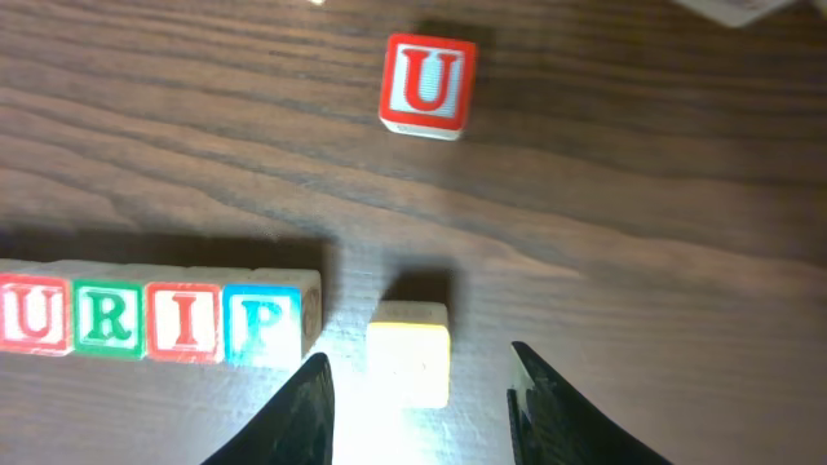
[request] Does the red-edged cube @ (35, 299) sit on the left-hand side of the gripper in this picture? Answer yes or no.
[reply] Yes.
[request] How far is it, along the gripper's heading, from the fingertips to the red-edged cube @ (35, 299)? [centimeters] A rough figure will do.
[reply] 6
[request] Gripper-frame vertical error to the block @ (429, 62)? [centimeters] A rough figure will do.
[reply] 6 up
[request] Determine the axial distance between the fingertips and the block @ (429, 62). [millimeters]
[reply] 82
